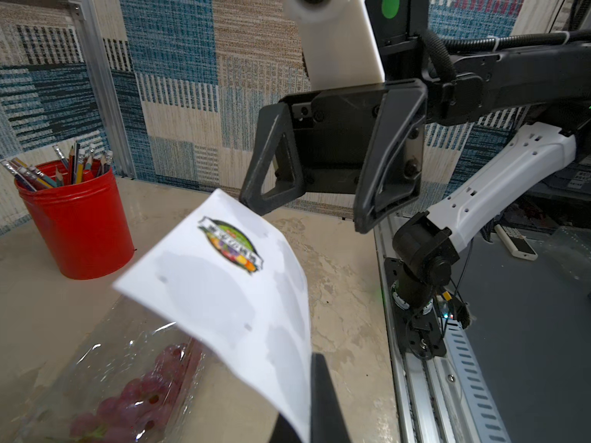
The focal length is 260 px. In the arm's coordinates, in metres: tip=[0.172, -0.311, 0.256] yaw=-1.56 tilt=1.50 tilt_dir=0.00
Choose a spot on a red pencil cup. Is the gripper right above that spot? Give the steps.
Red pencil cup: at (77, 214)
Spot straight below the gripper: (313, 367)
Offset right in the image ≈ -0.327 m
Offset up in the image ≈ 0.264 m
Image right, in the arm's axes = (cos(yaw), sin(yaw)) = (cos(-1.56), sin(-1.56)) = (0.011, -1.000)
Image up, in the arm's axes = (-sin(yaw), cos(yaw)) = (1.000, 0.011)
Move = offset right × image right + offset up × image up = -0.327 × (0.011, -1.000) + 0.264 × (1.000, 0.011) = (0.260, 0.330) m
New position = tip + move = (0.172, -0.311) + (0.260, 0.330) = (0.432, 0.019) m
Length of the move = √(0.260² + 0.330²) = 0.420 m
Lined up (within 0.02 m)? 0.420 ≥ 0.02, so no
